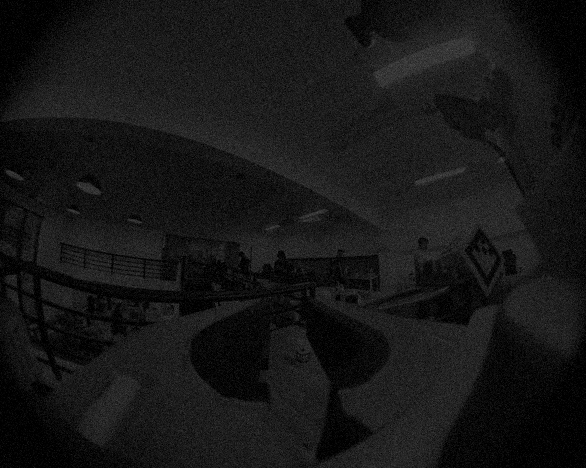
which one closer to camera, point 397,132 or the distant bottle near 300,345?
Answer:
Of point 397,132 and the distant bottle near 300,345, the shallower in depth is the distant bottle near 300,345.
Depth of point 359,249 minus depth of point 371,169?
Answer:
The distance from the camera to point 359,249 exceeds that to point 371,169 by 1.67 meters.
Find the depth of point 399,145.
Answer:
From the viewpoint of this photo, point 399,145 is 2.27 meters away.
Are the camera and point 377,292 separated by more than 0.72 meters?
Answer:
yes
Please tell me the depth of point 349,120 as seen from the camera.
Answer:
The camera depth at point 349,120 is 2.02 meters.
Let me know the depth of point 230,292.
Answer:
From where the picture was taken, point 230,292 is about 0.99 meters away.
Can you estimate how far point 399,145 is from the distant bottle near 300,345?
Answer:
Straight-line distance, the distant bottle near 300,345 to point 399,145: 3.79 meters.
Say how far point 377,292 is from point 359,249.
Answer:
The estimated distance from point 359,249 to point 377,292 is 3.34 meters.
